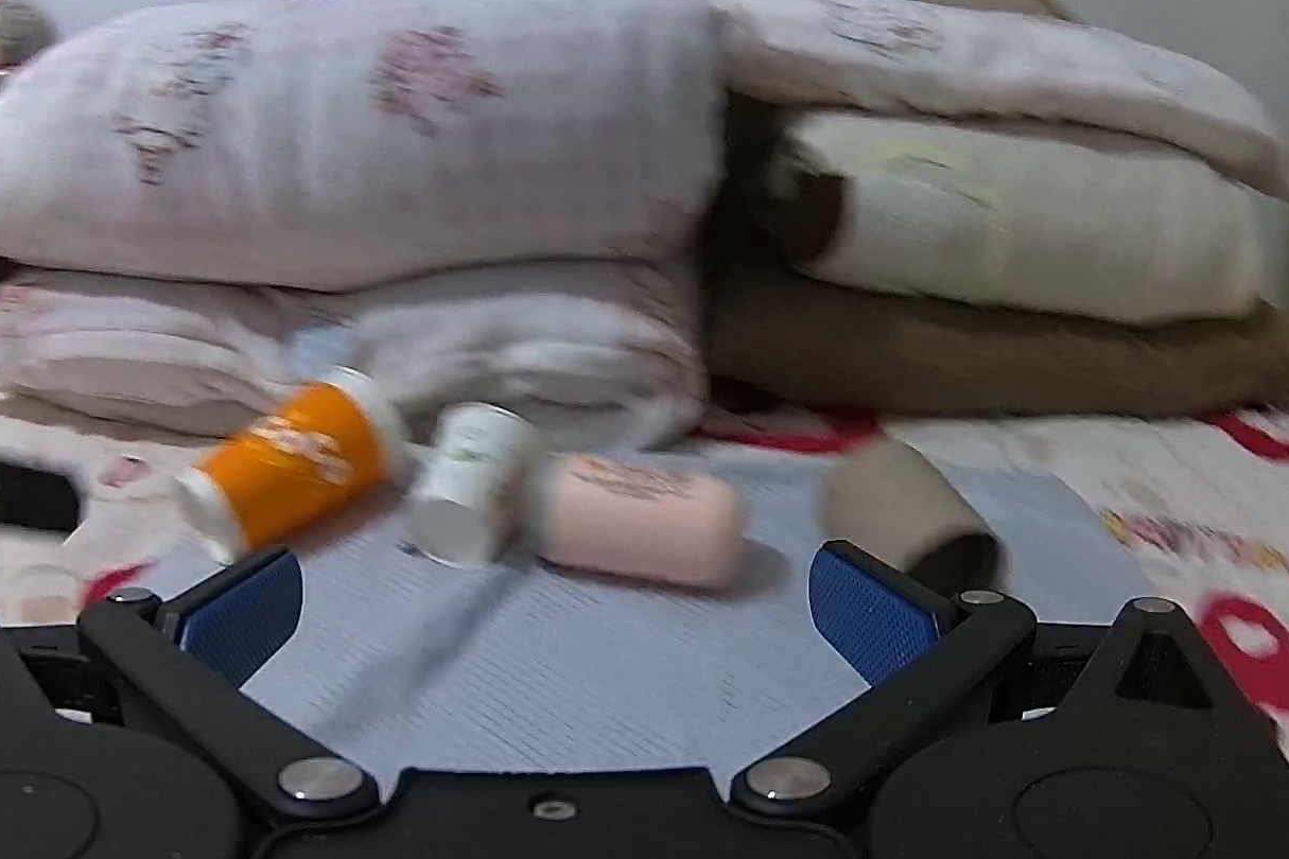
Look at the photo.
- Which direction, right or left, is a sideways-moving arm going if it passes over the brown cup near 905,508 before the orange paper cup near 295,470?
(A) right
(B) left
- B
- If every pixel's x is replaced by the image width minus x, which side of the orange paper cup near 295,470 does the pink cup near 641,522 land on, left or right?
(A) left
(B) right
- A
- Would pushing the brown cup near 905,508 to the right, as seen from the camera, move it toward the small white cup near 472,484?
(A) no
(B) yes
- A
